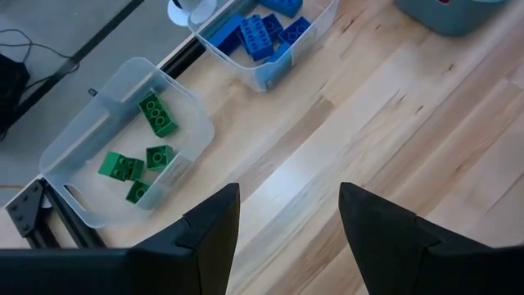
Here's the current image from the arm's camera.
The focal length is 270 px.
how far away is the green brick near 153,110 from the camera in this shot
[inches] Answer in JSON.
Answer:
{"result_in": 15.6}
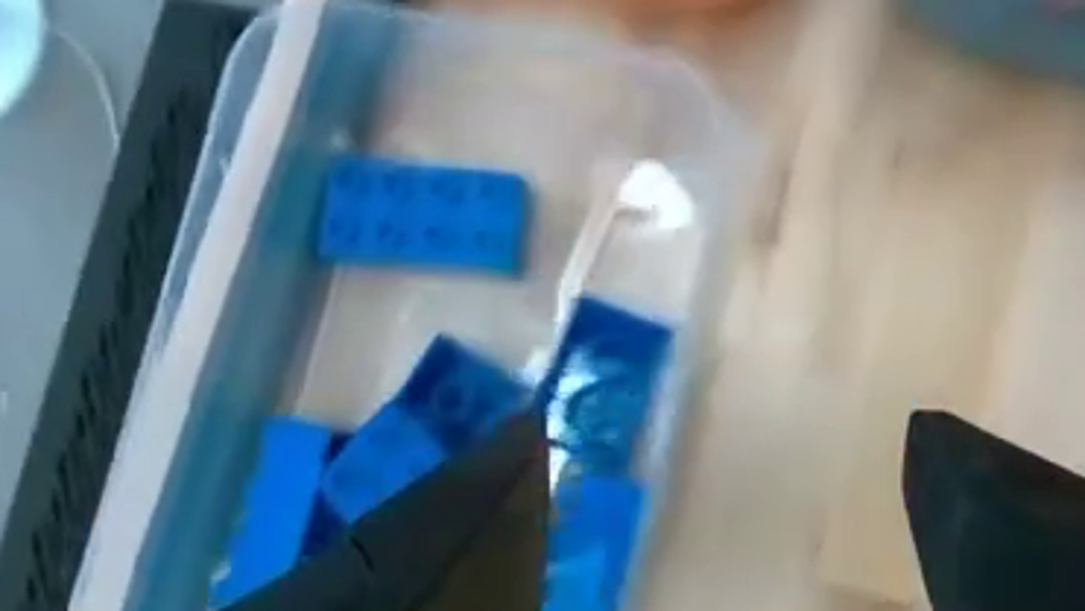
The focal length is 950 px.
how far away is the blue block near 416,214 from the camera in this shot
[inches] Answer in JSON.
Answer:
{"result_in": 11.9}
